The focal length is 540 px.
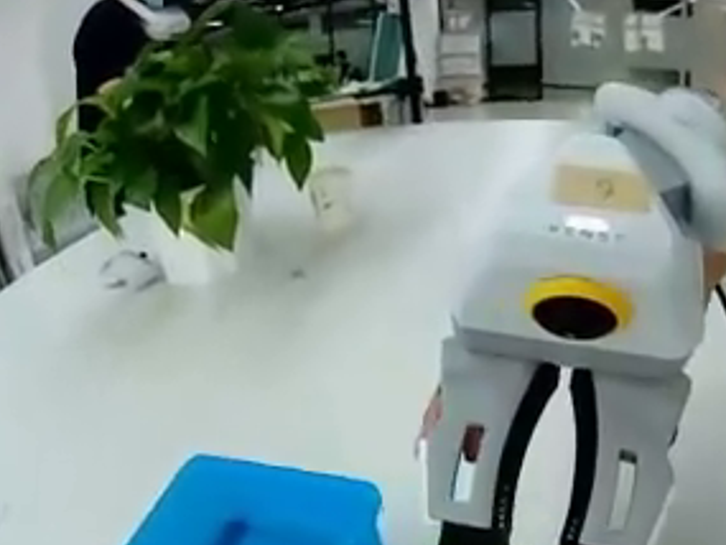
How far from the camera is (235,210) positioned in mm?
579

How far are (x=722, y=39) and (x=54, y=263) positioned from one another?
639.5 centimetres

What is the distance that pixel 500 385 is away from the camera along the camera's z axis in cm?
17.3

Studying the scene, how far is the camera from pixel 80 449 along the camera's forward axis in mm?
406

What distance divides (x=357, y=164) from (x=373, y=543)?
107.4 cm

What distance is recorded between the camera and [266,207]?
1.00 metres

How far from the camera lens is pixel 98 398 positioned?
0.48 m

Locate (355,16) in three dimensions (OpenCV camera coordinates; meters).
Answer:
(-0.267, -3.149, 6.151)

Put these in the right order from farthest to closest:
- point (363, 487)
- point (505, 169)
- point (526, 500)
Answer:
point (505, 169) → point (526, 500) → point (363, 487)

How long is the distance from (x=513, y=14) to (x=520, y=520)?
644.7cm

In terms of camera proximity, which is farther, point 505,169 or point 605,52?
point 605,52

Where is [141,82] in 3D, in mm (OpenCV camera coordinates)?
(-272, -224, 571)

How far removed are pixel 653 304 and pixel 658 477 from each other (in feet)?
0.21

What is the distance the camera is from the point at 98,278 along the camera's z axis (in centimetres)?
82.4

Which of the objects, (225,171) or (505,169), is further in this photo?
(505,169)

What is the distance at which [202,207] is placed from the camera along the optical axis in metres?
0.58

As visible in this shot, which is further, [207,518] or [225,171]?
[225,171]

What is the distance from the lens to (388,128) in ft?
5.80

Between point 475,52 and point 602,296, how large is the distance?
6553 mm

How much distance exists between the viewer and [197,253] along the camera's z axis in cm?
67.1

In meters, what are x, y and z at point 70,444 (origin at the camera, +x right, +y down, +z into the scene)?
(-0.273, 0.136, 0.415)

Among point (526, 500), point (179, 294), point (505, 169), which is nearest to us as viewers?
point (526, 500)

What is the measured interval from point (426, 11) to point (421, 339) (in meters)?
6.46
